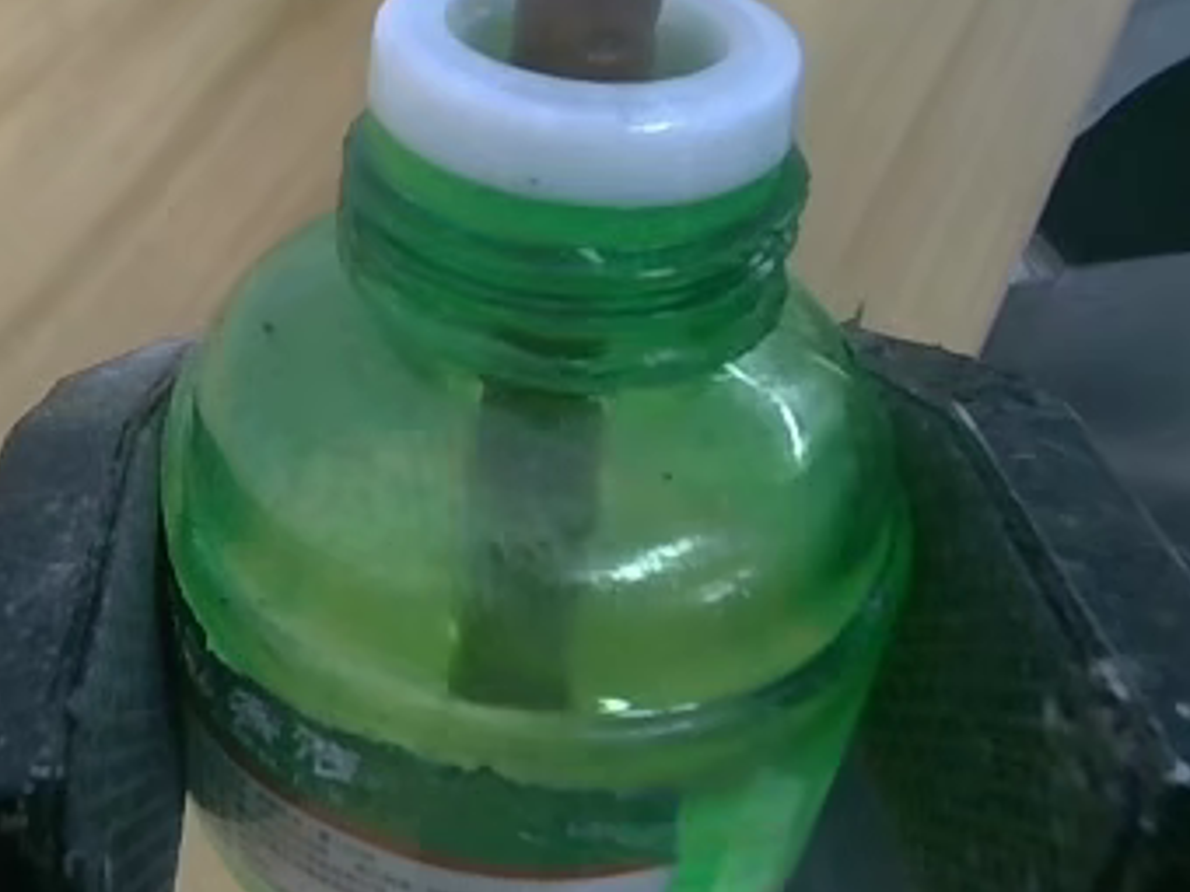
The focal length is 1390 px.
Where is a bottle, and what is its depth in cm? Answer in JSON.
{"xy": [544, 299], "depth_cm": 6.7}
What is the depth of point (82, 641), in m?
0.063
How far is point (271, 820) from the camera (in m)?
0.074
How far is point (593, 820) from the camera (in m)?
0.068
